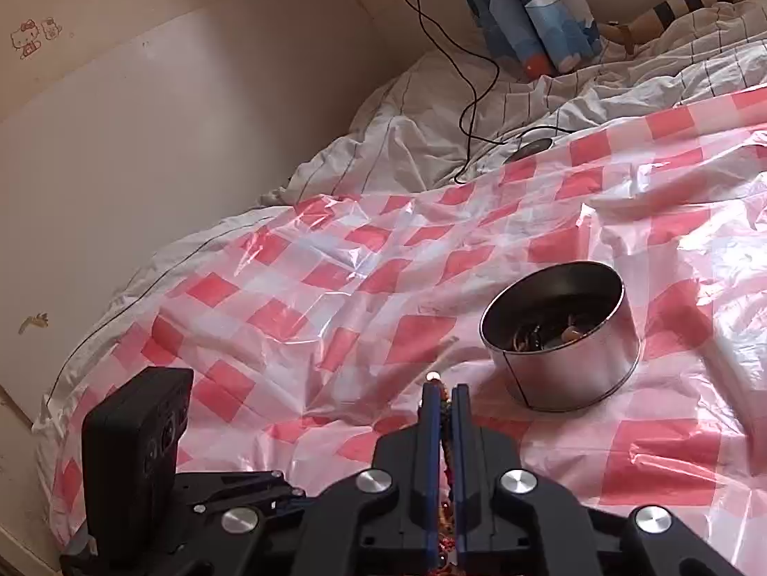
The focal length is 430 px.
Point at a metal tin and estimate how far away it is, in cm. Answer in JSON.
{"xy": [557, 365], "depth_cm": 23.9}
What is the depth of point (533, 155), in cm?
58.4
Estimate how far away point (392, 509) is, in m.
0.076
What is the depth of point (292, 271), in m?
0.555
